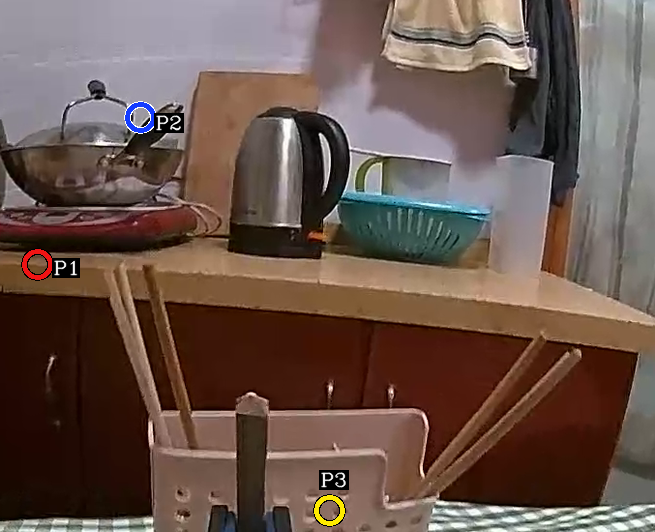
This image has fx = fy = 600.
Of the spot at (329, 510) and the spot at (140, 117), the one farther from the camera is the spot at (140, 117).
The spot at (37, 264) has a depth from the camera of 69.5 cm.
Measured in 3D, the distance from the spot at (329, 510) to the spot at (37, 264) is 54.1 cm.
